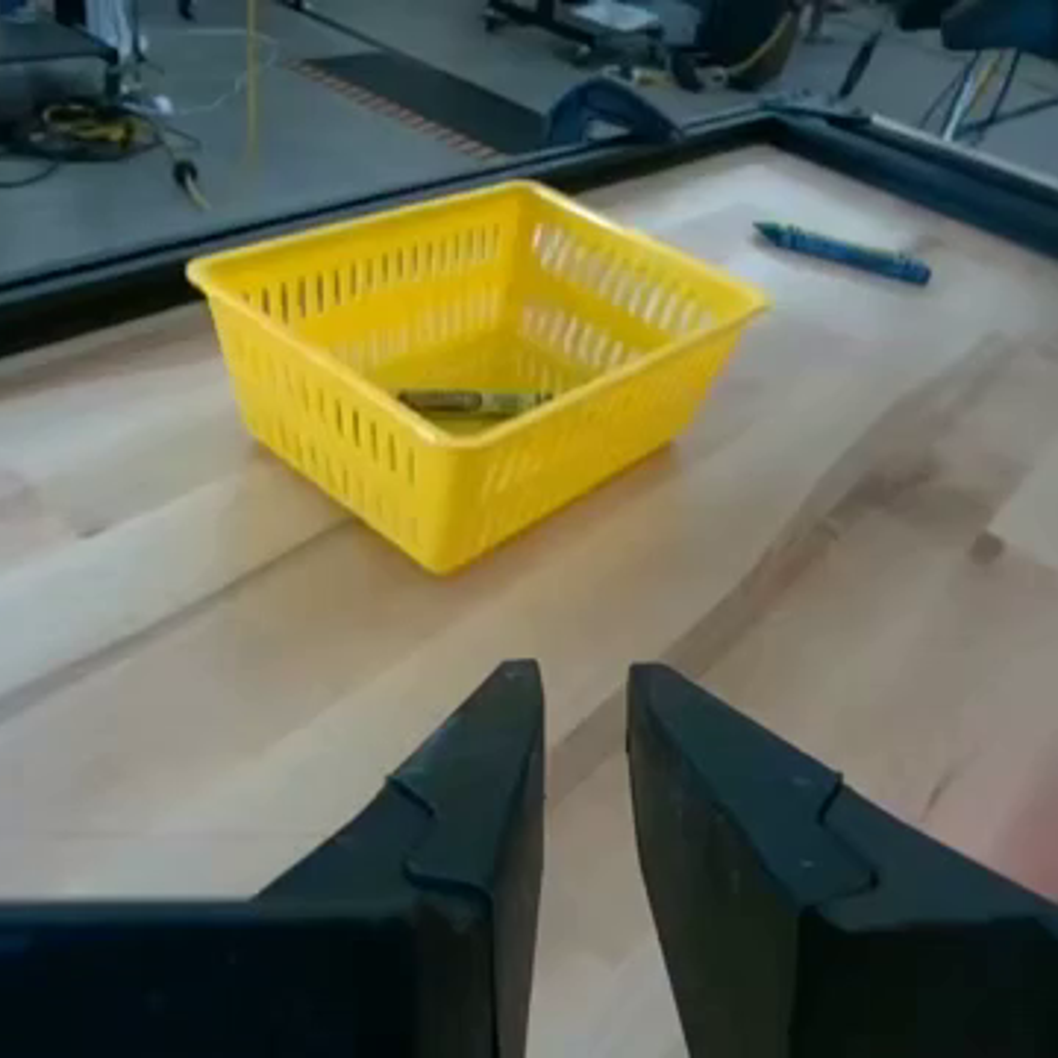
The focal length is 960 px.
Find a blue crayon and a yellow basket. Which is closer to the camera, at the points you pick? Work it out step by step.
Blue crayon: at (883, 263), depth ≈ 49.7 cm
Yellow basket: at (483, 289), depth ≈ 36.2 cm
Depths: 36.2 < 49.7
Answer: yellow basket
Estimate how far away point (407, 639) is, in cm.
25.0
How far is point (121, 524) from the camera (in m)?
0.27
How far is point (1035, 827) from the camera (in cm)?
23.3
